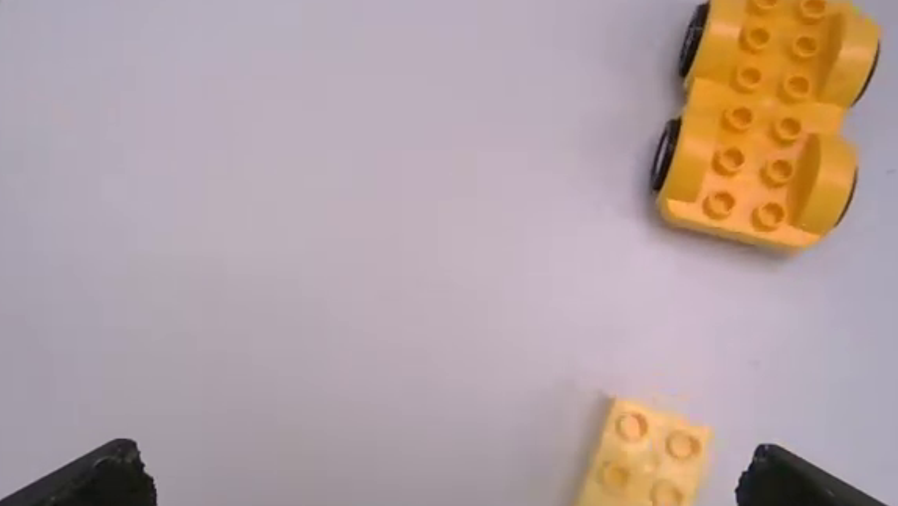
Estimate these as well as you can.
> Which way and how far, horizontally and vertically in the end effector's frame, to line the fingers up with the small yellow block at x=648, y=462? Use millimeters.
right 65 millimeters, then down 69 millimeters
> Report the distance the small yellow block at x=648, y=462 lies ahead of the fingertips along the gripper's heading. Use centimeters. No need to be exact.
approximately 7 centimeters
